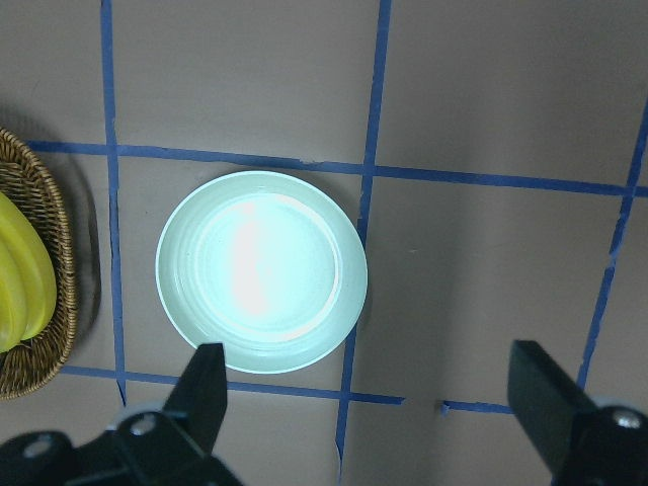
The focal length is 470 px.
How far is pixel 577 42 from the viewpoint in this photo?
1.318 ft

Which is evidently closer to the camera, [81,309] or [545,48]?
[545,48]

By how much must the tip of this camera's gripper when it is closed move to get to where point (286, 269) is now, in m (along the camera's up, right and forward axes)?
(0.011, -0.056, 0.300)

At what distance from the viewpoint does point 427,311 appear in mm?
471

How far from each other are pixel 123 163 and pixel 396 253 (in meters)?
0.27

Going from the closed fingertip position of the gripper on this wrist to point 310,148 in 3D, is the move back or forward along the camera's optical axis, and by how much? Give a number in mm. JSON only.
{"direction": "forward", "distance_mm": 274}

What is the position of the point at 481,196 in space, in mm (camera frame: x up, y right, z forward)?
(41, 139, 439)

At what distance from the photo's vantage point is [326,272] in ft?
1.50

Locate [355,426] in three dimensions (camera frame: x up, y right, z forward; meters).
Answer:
(-0.200, 0.026, 0.510)

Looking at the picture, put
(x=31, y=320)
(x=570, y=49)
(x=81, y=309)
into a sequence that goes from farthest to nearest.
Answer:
(x=81, y=309)
(x=31, y=320)
(x=570, y=49)

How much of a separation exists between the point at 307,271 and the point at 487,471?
0.30 meters

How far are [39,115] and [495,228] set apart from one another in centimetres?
43.7

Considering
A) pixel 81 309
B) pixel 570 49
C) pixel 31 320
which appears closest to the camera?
pixel 570 49

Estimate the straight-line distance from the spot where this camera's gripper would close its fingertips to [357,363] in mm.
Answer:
343

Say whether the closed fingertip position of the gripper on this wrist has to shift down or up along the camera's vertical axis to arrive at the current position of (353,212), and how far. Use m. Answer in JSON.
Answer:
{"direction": "up", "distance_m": 0.066}

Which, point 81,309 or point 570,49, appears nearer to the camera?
point 570,49

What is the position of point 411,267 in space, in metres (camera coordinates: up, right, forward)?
(-0.026, 0.077, 0.460)

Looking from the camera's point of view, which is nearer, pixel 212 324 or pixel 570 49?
pixel 570 49

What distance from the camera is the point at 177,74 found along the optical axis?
42.1 centimetres

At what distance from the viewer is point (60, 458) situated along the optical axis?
92 mm

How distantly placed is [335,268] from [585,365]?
0.28 metres

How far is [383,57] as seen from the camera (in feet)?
1.35

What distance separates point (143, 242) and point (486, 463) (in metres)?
0.43

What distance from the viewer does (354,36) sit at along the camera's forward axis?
0.41 meters

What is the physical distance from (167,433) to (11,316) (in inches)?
15.58

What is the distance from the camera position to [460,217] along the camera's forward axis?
0.45m

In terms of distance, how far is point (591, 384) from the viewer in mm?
485
